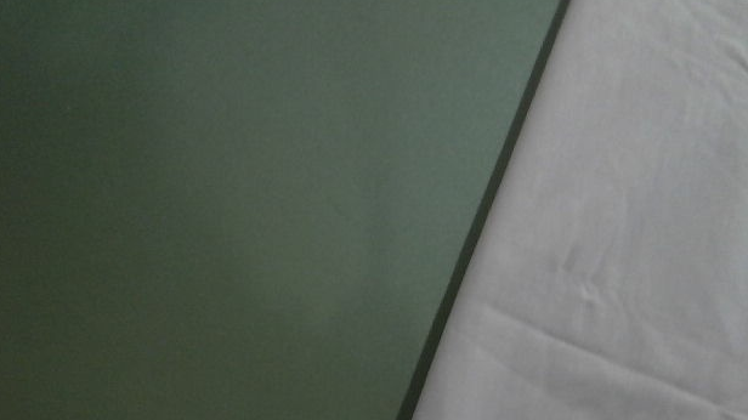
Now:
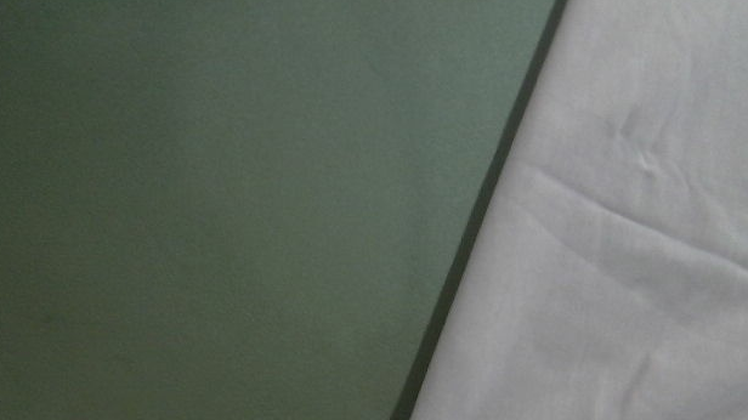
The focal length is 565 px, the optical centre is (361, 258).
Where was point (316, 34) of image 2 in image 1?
[285, 186]
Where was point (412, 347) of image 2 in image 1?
out of view
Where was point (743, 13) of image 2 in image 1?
[676, 154]
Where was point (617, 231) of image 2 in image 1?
[560, 357]
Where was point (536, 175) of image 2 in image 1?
[485, 308]
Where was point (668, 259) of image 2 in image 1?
[608, 382]
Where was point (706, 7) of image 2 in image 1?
[641, 149]
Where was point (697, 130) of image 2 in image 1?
[634, 262]
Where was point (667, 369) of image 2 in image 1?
out of view
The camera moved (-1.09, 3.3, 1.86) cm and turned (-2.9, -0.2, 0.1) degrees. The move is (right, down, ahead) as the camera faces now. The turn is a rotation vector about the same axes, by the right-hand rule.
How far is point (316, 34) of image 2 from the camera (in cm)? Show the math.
In image 1: (285, 186)
Lens distortion: small
Corrected for the turn = (285, 186) rotated by (2.9, 0.2, -0.1) degrees = (286, 157)
Disparity in y = 157 - 34 = 123 px
Pixels from centre = 157 - 258 = -101 px
Depth = (focal length * move down - pixels from centre * move ahead) / disparity = (565 * 3.3 - (-101) * 1.86) / 123 = (1864.5 - (-187.86)) / 123 = 2052.36 / 123 = 16.7 cm
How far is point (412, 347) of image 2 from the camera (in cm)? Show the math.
In image 1: out of view, so can't triangulate
Estimated depth: about 16.6 cm
